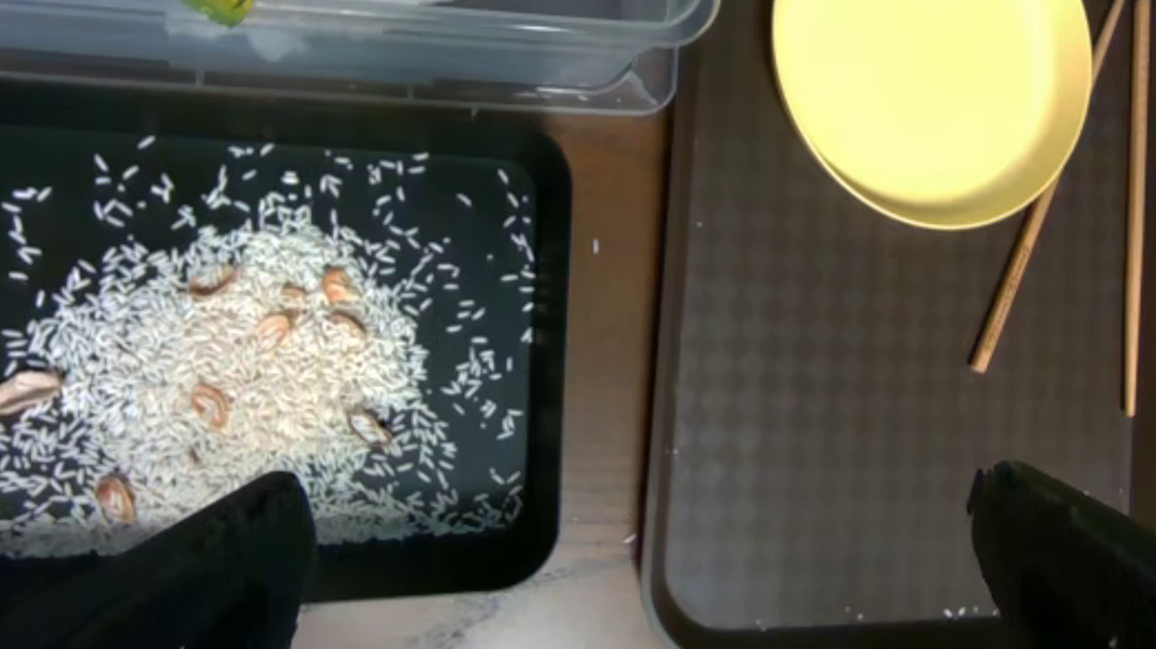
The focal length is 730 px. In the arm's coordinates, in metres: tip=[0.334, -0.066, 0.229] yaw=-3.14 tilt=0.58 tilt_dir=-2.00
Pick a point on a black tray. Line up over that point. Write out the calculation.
Black tray: at (45, 123)
Going straight down, the gripper lands at: (494, 356)
Gap right in the picture ≈ -0.179 m
Gap up in the picture ≈ 0.092 m
Picture right, in the arm's axes = (cos(yaw), sin(yaw)) = (cos(-3.14), sin(-3.14)) = (-1.000, -0.002)
Picture up, in the arm's axes = (-sin(yaw), cos(yaw)) = (0.002, -1.000)
Move = gap right * picture right + gap up * picture up = -0.179 * (-1.000, -0.002) + 0.092 * (0.002, -1.000) = (0.179, -0.092) m
Target = tip + move = (0.334, -0.066) + (0.179, -0.092) = (0.513, -0.158) m
Length of the move = sqrt(0.179^2 + (-0.092)^2) = 0.201 m
Already lined up (within 0.02 m)? 0.201 >= 0.02, so no
